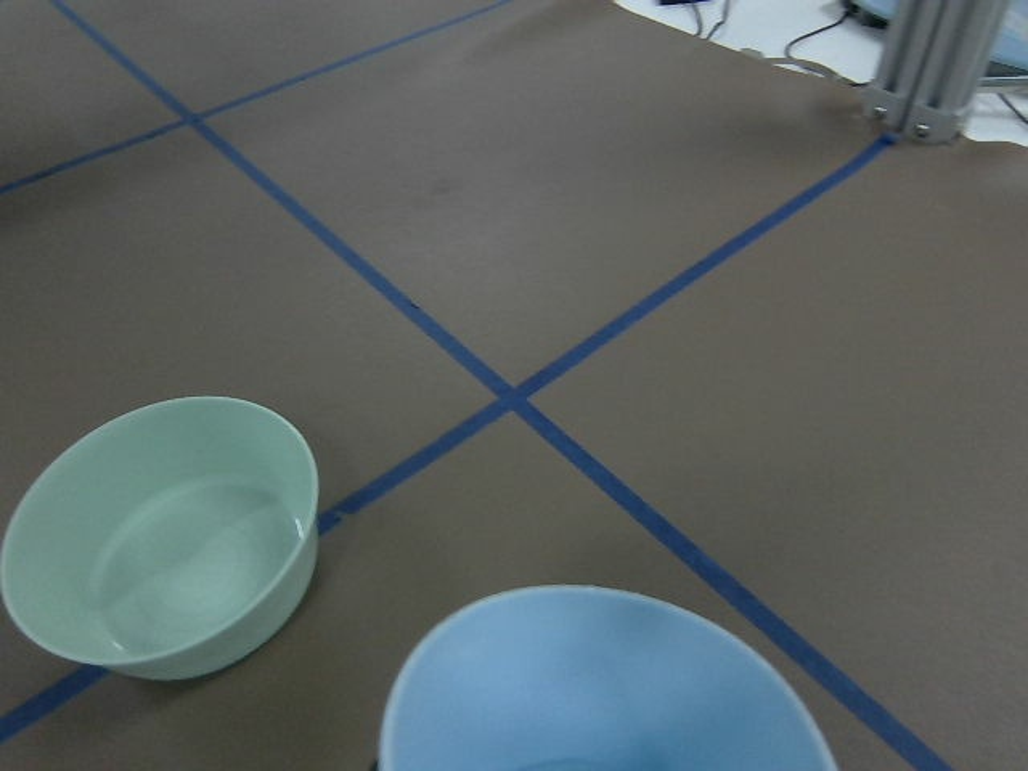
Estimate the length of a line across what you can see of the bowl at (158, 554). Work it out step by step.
Real size ≈ 11.8 cm
Edges: (159, 403), (159, 678)
Apparent size = 678 - 403 = 275 px
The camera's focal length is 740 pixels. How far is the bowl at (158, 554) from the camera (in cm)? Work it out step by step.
Depth = focal length · real size / apparent size = 740 · 11.8 / 275 = 31.8 cm
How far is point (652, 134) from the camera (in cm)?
55.2
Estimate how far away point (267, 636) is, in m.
0.30
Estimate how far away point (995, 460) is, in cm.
34.5
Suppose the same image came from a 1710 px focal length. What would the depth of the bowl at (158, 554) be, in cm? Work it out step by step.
Depth = focal length · real size / apparent size = 1710 · 11.8 / 275 = 73.4 cm
